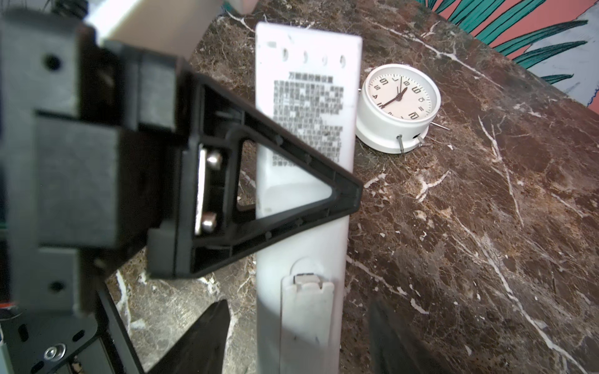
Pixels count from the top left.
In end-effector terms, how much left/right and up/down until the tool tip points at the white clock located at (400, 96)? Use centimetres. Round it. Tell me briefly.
The offset is 14 cm right and 7 cm up.

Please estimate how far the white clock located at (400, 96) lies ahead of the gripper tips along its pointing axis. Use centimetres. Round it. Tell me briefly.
24 cm in the pointing direction.

